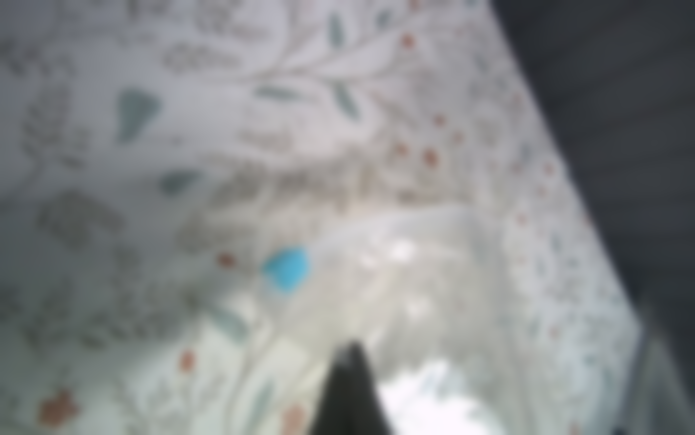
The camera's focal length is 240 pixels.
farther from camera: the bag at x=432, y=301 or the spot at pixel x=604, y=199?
The spot at pixel x=604, y=199

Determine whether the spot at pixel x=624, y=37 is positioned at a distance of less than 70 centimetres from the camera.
Yes

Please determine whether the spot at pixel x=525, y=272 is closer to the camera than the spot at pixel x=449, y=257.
No

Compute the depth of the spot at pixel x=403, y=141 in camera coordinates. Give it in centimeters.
About 21.0 centimetres

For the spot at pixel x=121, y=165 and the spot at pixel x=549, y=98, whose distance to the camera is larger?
The spot at pixel x=549, y=98

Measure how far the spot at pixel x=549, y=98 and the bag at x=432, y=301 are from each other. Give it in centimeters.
About 35.8 centimetres

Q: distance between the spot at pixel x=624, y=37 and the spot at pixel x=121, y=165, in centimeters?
About 49.2 centimetres

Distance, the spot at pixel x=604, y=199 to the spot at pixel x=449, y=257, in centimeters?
About 34.6 centimetres

